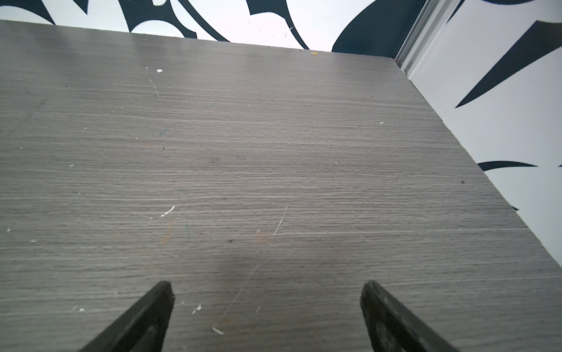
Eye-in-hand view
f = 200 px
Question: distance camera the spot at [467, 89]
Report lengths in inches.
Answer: 12.1 in.

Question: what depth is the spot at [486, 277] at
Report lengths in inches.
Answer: 6.2 in.

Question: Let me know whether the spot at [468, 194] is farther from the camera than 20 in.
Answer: No.

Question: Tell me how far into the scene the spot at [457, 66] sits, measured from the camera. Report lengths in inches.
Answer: 12.7 in.

